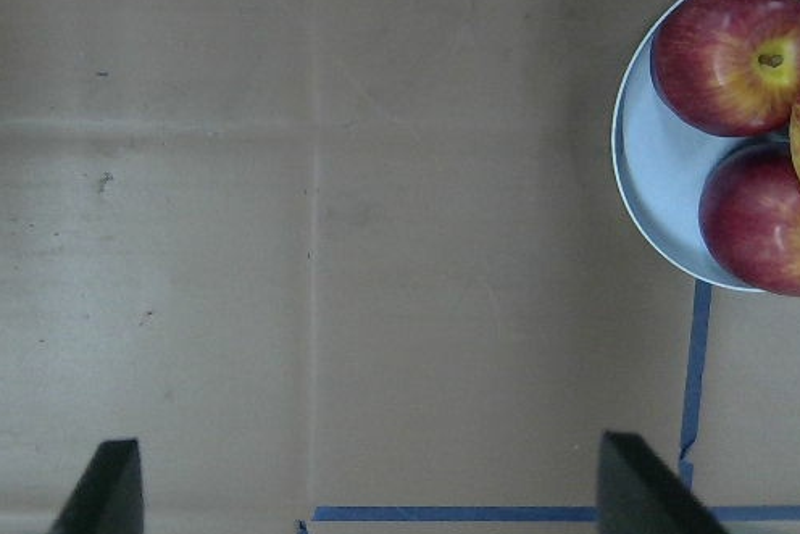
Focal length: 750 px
If I'm the end effector, what's the offset to the apple near (734, 50) from my fingertips? Reply in plain English.
=> For the jaws to reach the apple near (734, 50), they need to travel 18.5cm to the right, 10.3cm up and 19.5cm forward.
